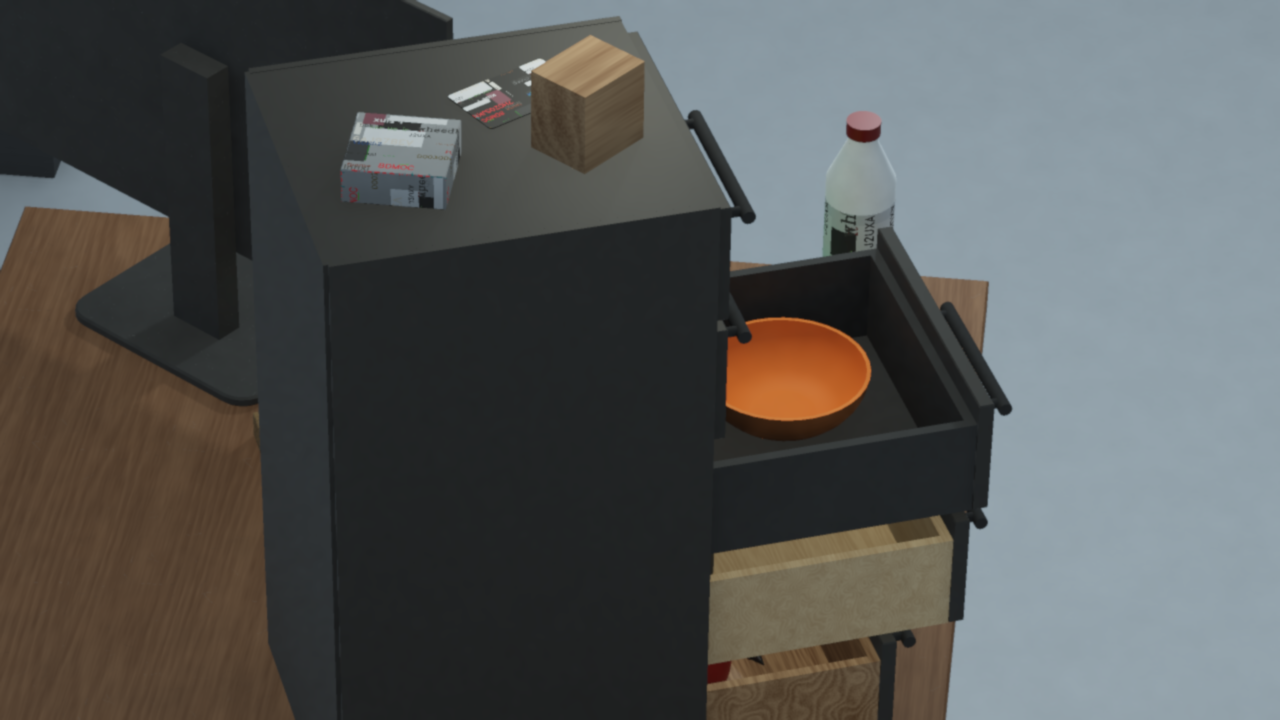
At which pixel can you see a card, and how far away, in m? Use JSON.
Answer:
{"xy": [499, 97], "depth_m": 3.538}

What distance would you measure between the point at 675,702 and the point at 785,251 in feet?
7.26

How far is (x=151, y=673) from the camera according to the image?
385.3 cm

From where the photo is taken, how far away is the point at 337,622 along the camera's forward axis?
11.665 ft

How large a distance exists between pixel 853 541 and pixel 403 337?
54.3 cm

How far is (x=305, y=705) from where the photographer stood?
12.293 feet

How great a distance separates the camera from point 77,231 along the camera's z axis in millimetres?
4347

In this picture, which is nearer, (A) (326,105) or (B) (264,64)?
(A) (326,105)

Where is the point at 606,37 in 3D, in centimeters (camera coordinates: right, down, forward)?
(-2.5, -24.0, 360.8)

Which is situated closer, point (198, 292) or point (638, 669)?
point (638, 669)

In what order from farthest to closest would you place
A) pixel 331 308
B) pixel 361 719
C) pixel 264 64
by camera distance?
pixel 264 64 → pixel 361 719 → pixel 331 308

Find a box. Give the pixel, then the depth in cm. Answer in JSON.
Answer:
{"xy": [401, 161], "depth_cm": 342.0}

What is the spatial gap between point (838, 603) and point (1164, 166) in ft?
7.93

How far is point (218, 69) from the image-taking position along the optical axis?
4.05 metres

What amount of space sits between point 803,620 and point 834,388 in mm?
196

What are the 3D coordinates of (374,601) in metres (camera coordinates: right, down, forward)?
(-0.195, 0.177, 3.549)

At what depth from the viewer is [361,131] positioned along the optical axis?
345.1cm

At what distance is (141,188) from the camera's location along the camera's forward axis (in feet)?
13.84

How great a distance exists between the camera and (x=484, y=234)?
3398 millimetres
